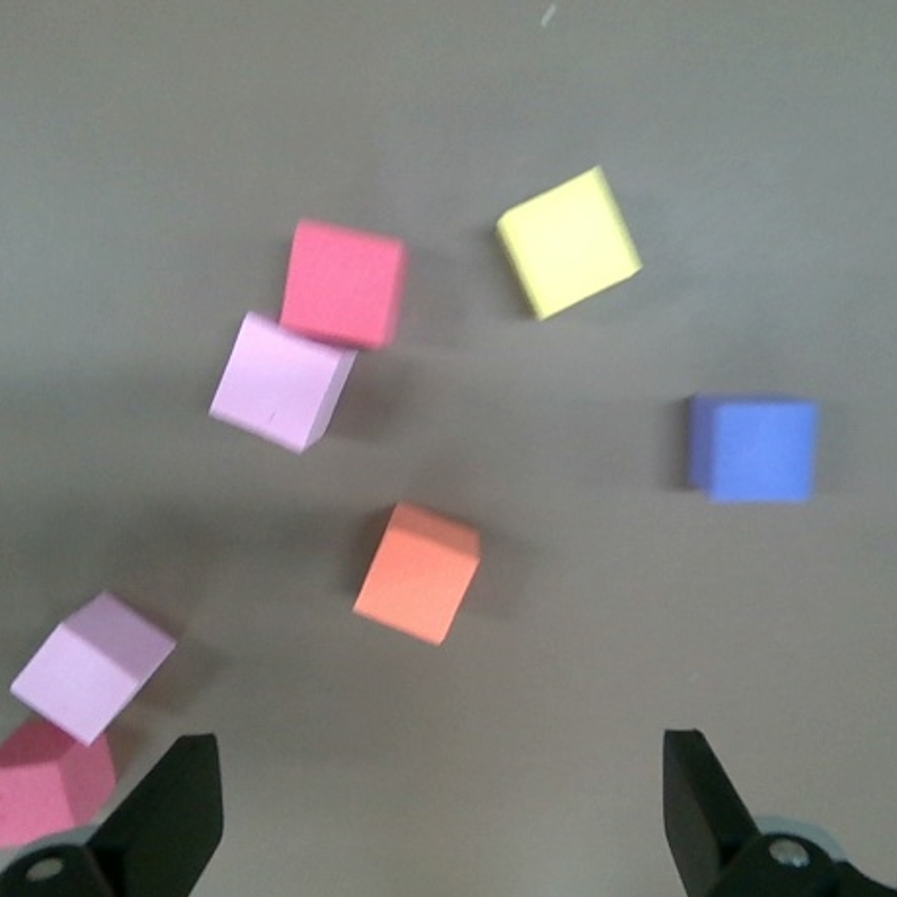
Q: Sweeping a sheet leftward across the whole view, which ends up covered last: the pink foam cube at pixel [43, 784] or the pink block at pixel [346, 273]?
[A] the pink block
[B] the pink foam cube
A: [B]
Q: To list the pink foam cube at pixel [43, 784] after the pink block at pixel [346, 273] when naming things across the image from one edge to the other, which edge, left or right, do you begin at?
[A] right
[B] left
A: [A]
Q: Sweeping upward from the bottom border of the picture, would the pink block at pixel [346, 273] be reached before the pink foam cube at pixel [43, 784]?
[A] yes
[B] no
A: [B]
